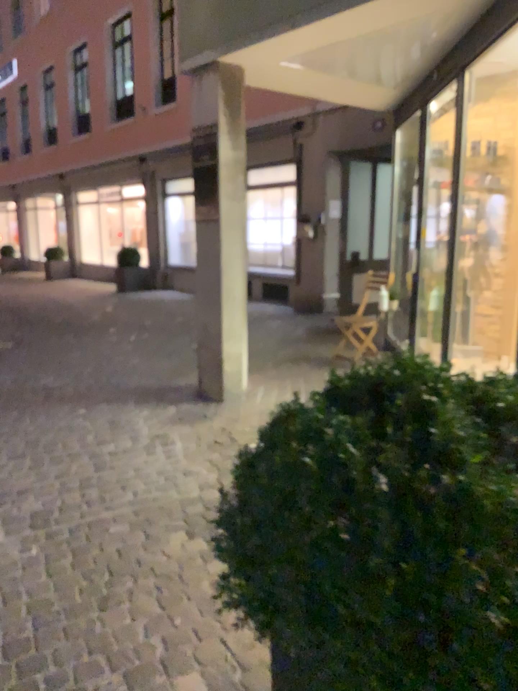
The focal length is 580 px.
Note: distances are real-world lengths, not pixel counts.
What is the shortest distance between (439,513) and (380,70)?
3986 mm

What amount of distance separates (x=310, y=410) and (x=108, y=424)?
2962 mm

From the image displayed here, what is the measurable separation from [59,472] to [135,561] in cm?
107

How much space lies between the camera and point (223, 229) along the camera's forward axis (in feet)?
13.8

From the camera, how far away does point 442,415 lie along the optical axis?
1.03 m

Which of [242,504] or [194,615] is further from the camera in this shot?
[194,615]

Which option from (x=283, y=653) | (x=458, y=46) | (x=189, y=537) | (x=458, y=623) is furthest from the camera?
(x=458, y=46)

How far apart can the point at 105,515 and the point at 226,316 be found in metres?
1.95

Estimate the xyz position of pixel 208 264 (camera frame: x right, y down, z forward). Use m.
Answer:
(-0.37, -0.54, 4.30)

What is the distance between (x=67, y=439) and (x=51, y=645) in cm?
189

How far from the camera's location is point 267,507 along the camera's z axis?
113 cm

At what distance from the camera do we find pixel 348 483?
3.35 ft

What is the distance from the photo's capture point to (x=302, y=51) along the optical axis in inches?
146

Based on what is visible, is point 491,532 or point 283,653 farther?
point 283,653

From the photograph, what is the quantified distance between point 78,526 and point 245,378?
227 centimetres

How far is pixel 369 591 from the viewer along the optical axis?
0.89m

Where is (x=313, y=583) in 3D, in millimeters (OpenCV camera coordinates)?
(91, 405, 963)

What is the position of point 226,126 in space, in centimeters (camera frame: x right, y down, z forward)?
(-22, -148, 407)

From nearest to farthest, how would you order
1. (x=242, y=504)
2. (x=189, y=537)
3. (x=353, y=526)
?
(x=353, y=526), (x=242, y=504), (x=189, y=537)

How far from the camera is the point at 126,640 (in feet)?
6.11

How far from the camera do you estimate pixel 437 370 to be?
1.24m

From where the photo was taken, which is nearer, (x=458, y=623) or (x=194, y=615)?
(x=458, y=623)

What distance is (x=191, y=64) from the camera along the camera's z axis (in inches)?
165
